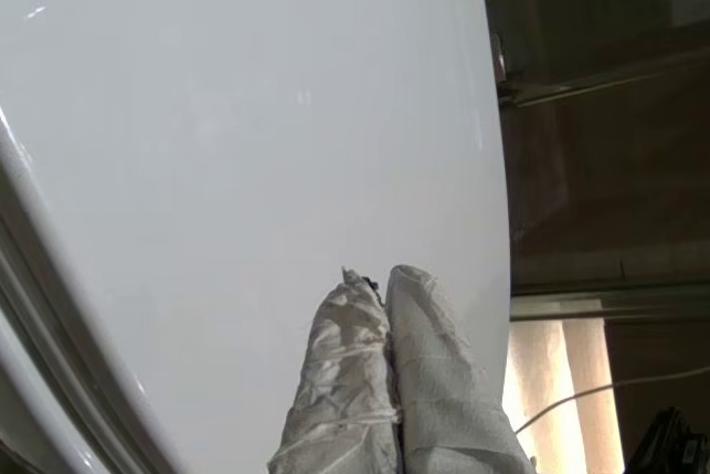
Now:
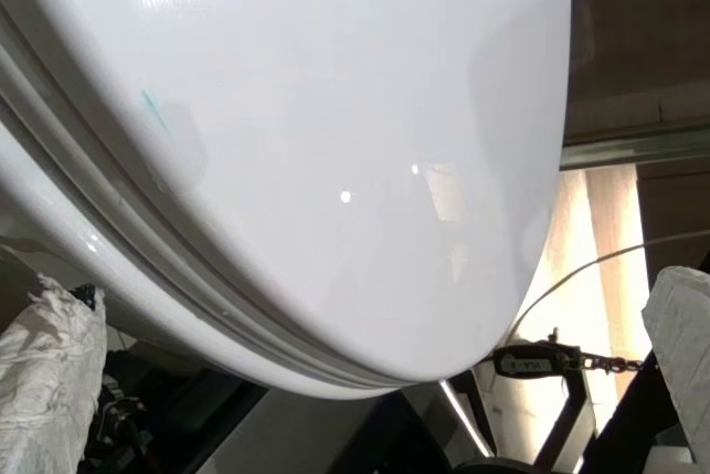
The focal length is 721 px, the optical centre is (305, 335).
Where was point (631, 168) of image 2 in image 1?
[599, 321]
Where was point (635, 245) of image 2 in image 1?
[607, 385]
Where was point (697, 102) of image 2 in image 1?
[654, 261]
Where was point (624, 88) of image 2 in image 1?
[590, 246]
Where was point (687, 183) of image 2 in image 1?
[649, 332]
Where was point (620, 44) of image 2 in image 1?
[590, 194]
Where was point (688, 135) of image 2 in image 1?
[647, 290]
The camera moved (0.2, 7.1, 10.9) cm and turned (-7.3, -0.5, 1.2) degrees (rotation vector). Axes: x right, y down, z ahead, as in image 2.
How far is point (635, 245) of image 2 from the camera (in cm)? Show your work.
Same point in image 1: (607, 385)
Lens distortion: small
With the camera's turn undone = (607, 385) rotated by (7.3, 0.5, -1.2) degrees = (614, 287)
Disparity in y = 287 − 245 = 42 px
Pixels from centre = 287 − 335 = -48 px
Depth = (focal length × move down − pixels from centre × move ahead) / disparity = (721 × 7.1 − (-48) × 10.9) / 42 = (5119.1 − (-523.2)) / 42 = 5642.3 / 42 = 134.3 cm
